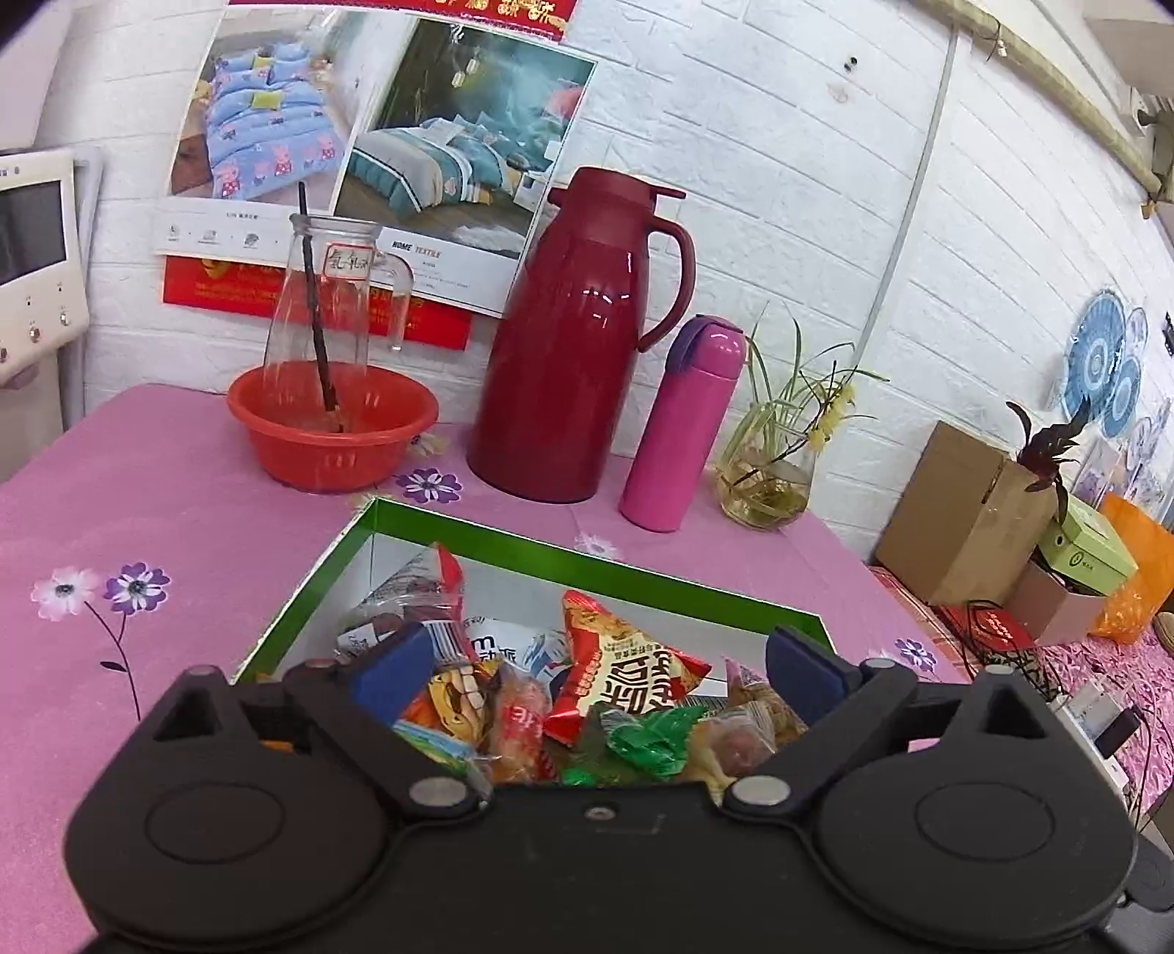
The distance separating the green-rimmed box seen at (580, 562) and the pink flowered tablecloth seen at (147, 514) is roughly 0.321 meters.
The width of the pink flask seen at (683, 426) is 0.062 meters.
Between the pink flask seen at (683, 426) and the dark red thermos jug seen at (580, 338), the distance is 0.117 meters.
The real width of the dark red thermos jug seen at (580, 338) is roughly 0.127 meters.
End to end, the pink flask seen at (683, 426) spans about 0.204 meters.
Out of the small green foil packet seen at (646, 738) and the green-rimmed box seen at (580, 562), closest to the camera is the small green foil packet.
Along the camera's viewing axis, the pink flask seen at (683, 426) is 0.468 meters out.
